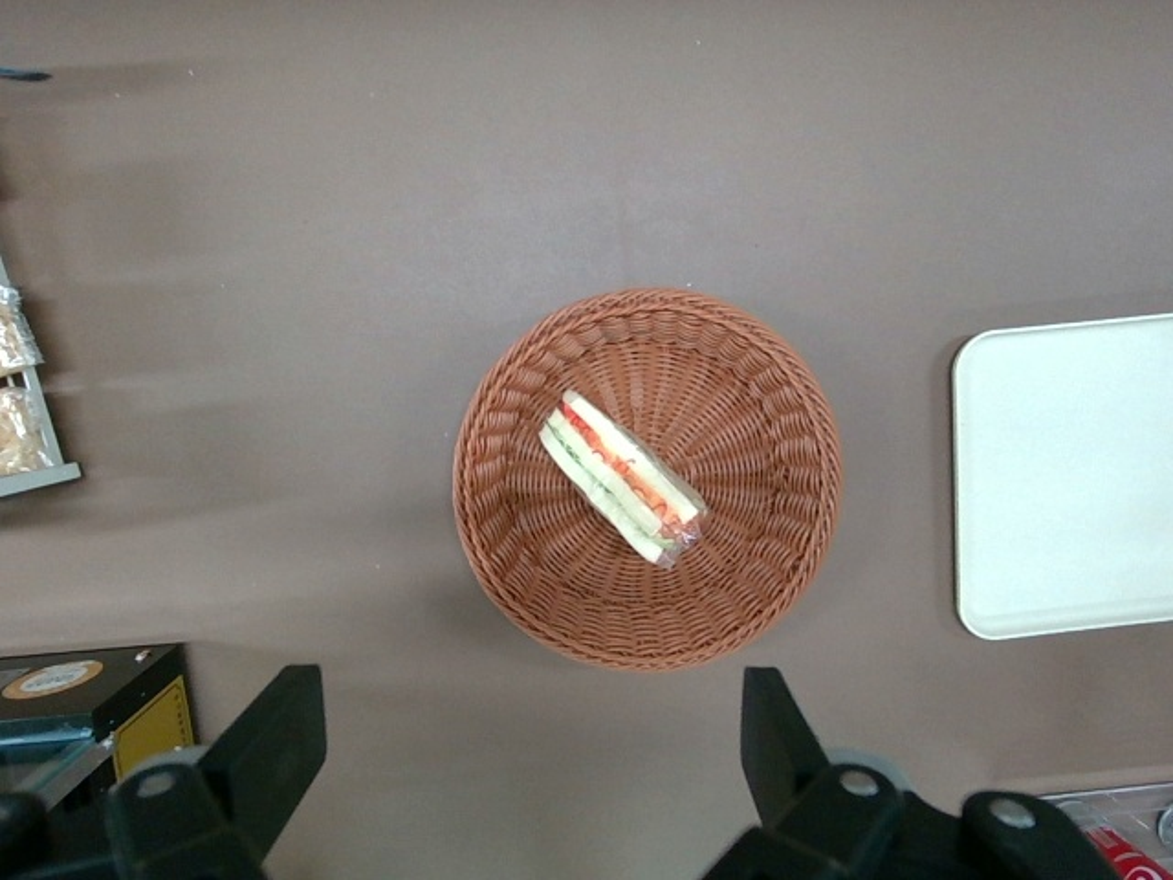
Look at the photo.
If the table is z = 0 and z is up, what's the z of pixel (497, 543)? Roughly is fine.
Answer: It's 4 centimetres up.
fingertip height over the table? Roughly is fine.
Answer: The tips are 42 centimetres up.
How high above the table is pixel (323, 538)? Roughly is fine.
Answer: It's 0 centimetres up.
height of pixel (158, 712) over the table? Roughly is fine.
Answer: It's 5 centimetres up.
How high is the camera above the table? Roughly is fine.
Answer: The camera is at 58 centimetres.
